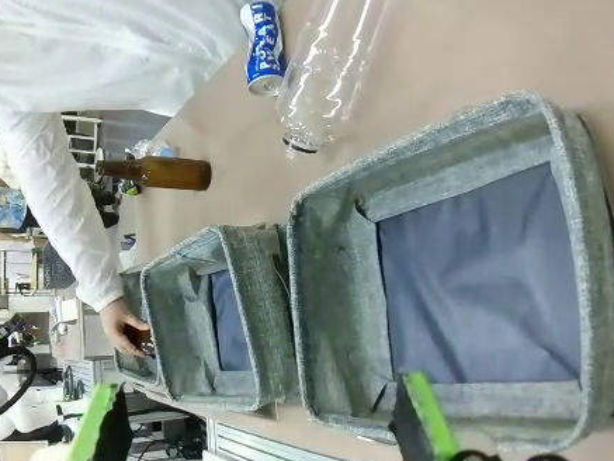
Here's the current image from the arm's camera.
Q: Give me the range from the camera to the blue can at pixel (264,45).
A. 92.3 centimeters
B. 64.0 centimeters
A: B
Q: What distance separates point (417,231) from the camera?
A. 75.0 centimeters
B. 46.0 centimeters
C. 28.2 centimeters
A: B
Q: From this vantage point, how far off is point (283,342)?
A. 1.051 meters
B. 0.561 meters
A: B
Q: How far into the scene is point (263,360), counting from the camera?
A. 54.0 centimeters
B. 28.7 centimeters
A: A
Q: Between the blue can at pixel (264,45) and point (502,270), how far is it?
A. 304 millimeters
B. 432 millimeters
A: B
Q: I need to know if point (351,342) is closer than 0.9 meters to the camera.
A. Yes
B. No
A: A
